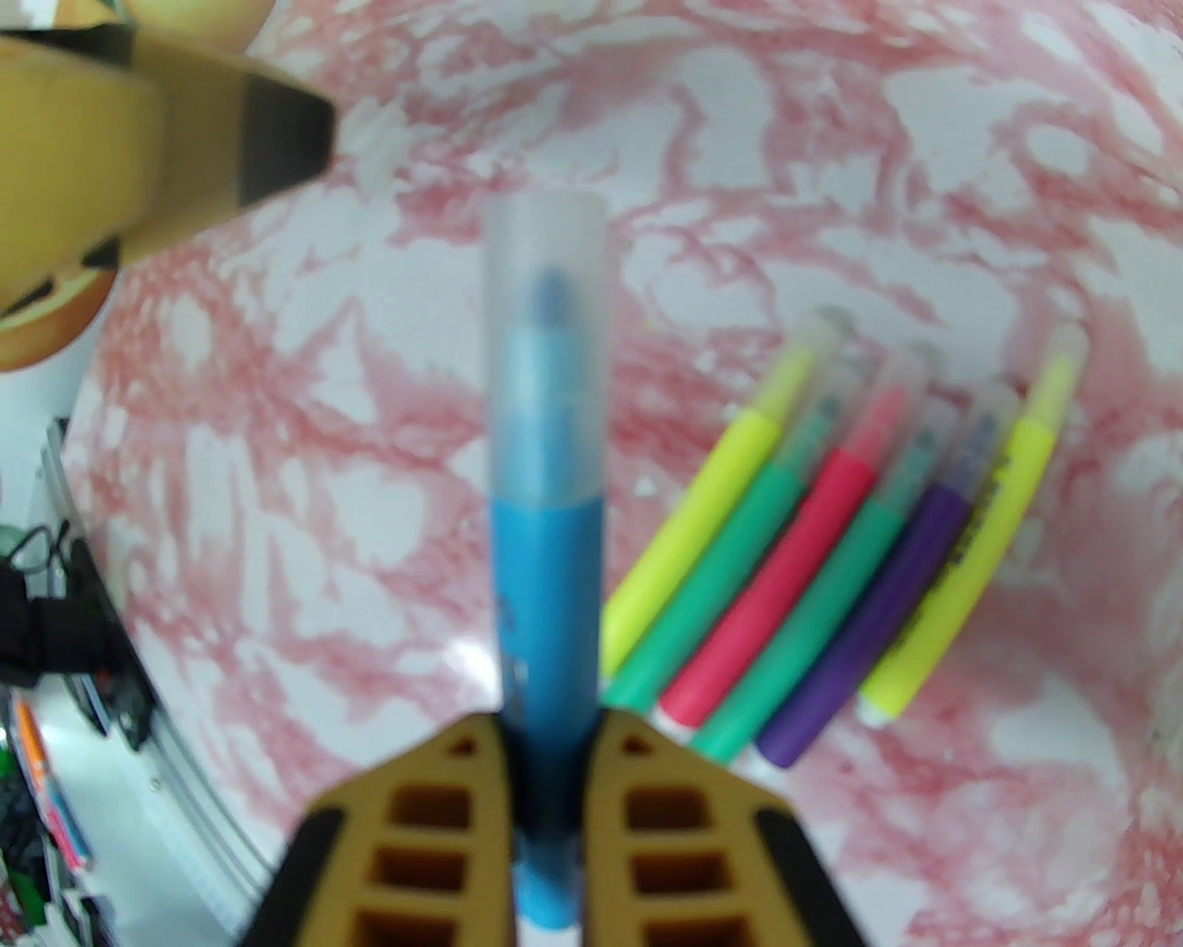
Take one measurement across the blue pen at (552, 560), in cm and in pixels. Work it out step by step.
Physical size ≈ 1.3 cm
Opposite edges: (492, 561), (602, 560)
Size in the image = √((602 − 492)² + (561 − 560)²) = 110 px
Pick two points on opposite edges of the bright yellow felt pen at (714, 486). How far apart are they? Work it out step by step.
Physical size ≈ 1.4 cm
Opposite edges: (697, 474), (736, 502)
Size in the image = √((736 − 697)² + (502 − 474)²) = 48 px
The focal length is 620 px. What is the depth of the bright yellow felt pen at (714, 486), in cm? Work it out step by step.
Depth = focal length × physical size / size in the image = 620 × 1.4 / 48 = 18.1 cm
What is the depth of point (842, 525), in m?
0.157
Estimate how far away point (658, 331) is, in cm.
20.5
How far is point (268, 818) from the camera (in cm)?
25.7
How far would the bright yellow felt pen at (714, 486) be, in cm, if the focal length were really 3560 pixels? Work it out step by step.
Depth = focal length × physical size / size in the image = 3560 × 1.4 / 48 = 103.8 cm
